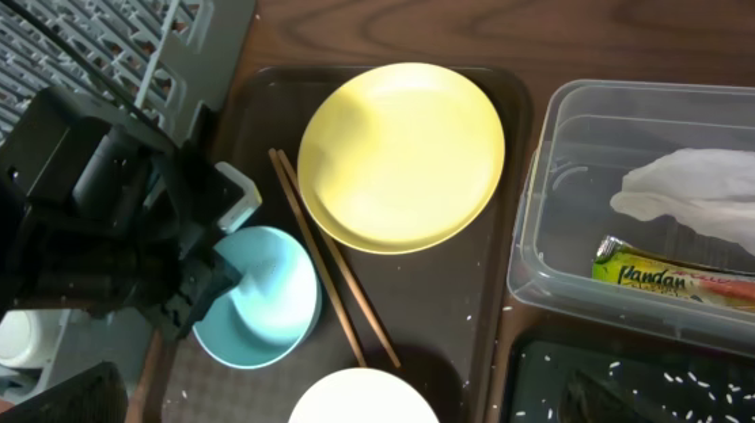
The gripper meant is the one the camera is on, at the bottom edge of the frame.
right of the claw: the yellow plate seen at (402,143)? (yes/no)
yes
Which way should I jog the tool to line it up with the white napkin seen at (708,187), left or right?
right
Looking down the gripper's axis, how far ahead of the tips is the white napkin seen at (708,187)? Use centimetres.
21.9 cm
